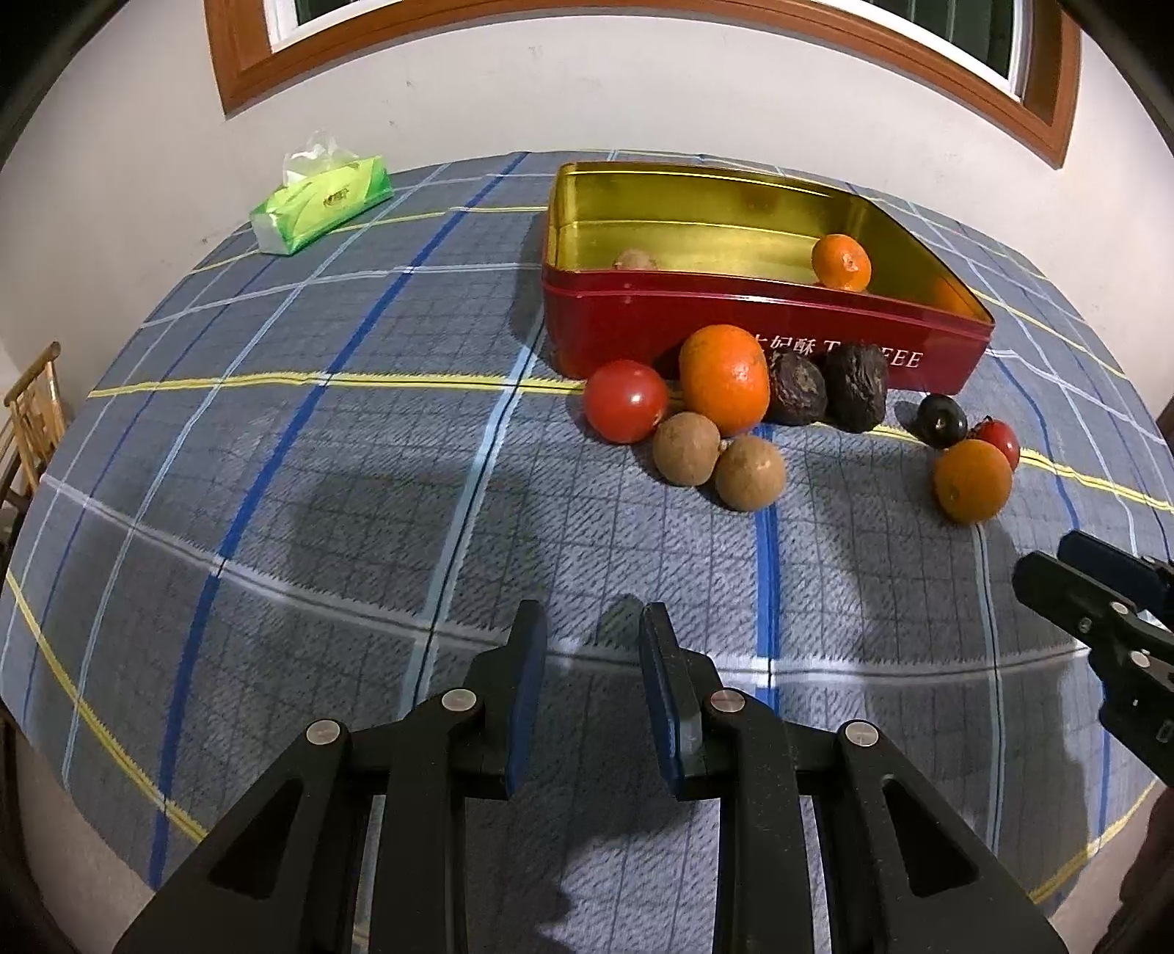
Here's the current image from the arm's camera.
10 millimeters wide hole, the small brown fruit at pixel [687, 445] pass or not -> no
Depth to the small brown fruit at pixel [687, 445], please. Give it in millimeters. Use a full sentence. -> Seen from the camera, the small brown fruit at pixel [687, 445] lies at a depth of 143 millimeters.
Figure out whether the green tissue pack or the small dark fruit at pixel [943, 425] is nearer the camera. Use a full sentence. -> Between the green tissue pack and the small dark fruit at pixel [943, 425], the nearer to the camera turns out to be the small dark fruit.
